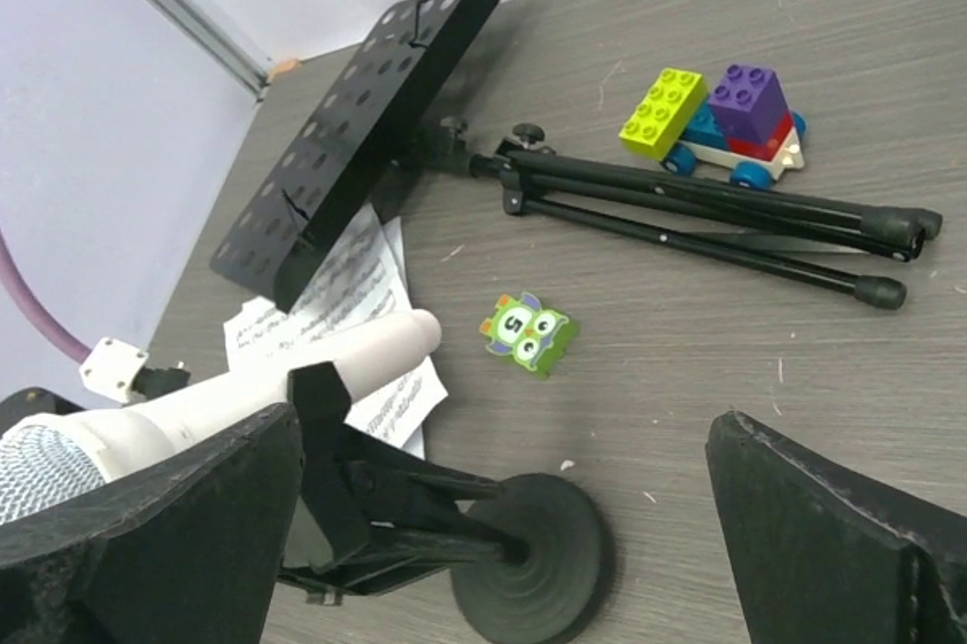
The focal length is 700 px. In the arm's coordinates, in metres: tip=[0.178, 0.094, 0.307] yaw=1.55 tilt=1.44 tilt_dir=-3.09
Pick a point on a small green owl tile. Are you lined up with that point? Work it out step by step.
Small green owl tile: at (527, 332)
Going straight down, the gripper lands at: (781, 624)
Gap right in the image ≈ -0.138 m
Gap up in the image ≈ 0.214 m
Image right, in the arm's axes = (cos(yaw), sin(yaw)) = (cos(1.55), sin(1.55)) = (0.021, 1.000)
Image up, in the arm's axes = (-sin(yaw), cos(yaw)) = (-1.000, 0.021)
Move = gap right * image right + gap up * image up = -0.138 * (0.021, 1.000) + 0.214 * (-1.000, 0.021) = (-0.217, -0.134) m
New position = tip + move = (0.178, 0.094) + (-0.217, -0.134) = (-0.039, -0.040) m
Distance to move = sqrt((-0.217)^2 + (-0.134)^2) = 0.255 m
Lined up (within 0.02 m)? 0.255 >= 0.02, so no
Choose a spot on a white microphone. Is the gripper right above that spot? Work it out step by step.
White microphone: at (71, 453)
Going straight down, the gripper lands at: (781, 624)
Gap right in the image ≈ -0.133 m
Gap up in the image ≈ 0.014 m
Image right, in the arm's axes = (cos(yaw), sin(yaw)) = (cos(1.55), sin(1.55)) = (0.021, 1.000)
Image up, in the arm's axes = (-sin(yaw), cos(yaw)) = (-1.000, 0.021)
Move = gap right * image right + gap up * image up = -0.133 * (0.021, 1.000) + 0.014 * (-1.000, 0.021) = (-0.017, -0.133) m
New position = tip + move = (0.178, 0.094) + (-0.017, -0.133) = (0.161, -0.039) m
Distance to move = sqrt((-0.017)^2 + (-0.133)^2) = 0.134 m
Lined up (within 0.02 m)? 0.134 >= 0.02, so no
